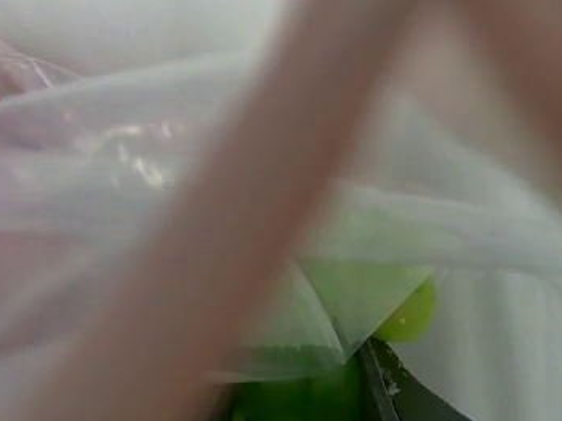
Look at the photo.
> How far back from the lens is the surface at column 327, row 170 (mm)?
About 157 millimetres from the camera.
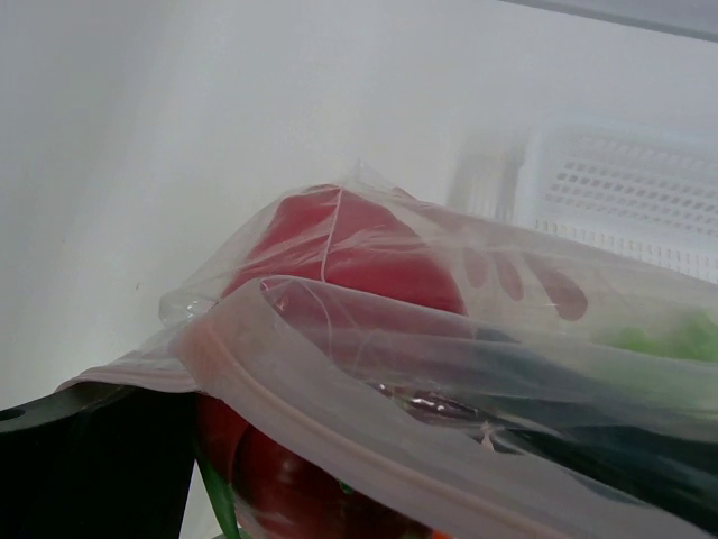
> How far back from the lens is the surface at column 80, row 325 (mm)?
About 379 millimetres from the camera.
